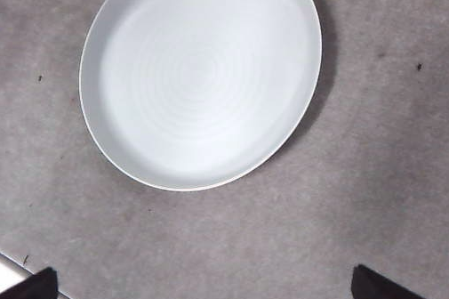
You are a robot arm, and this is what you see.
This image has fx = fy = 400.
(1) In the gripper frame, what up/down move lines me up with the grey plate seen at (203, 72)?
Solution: up by 0.041 meters
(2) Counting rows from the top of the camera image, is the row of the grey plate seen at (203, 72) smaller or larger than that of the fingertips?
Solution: smaller
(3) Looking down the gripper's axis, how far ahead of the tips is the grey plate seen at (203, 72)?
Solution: ~0.207 meters
